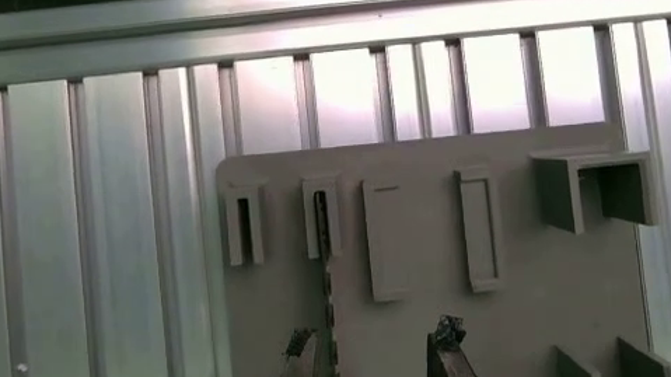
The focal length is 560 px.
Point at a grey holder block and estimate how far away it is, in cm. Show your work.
Location: (621, 192)
Endpoints: (540, 196), (650, 182)
Span in pixels = sqrt((650 - 540)^2 + (196 - 182)^2) = 111 px
Physical span: about 4.8 cm
Depth = focal length * physical span / span in pixels = 560 * 4.8 / 111 = 24.2 cm
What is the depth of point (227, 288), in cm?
27.6
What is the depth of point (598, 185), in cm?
28.1
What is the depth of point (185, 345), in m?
0.28
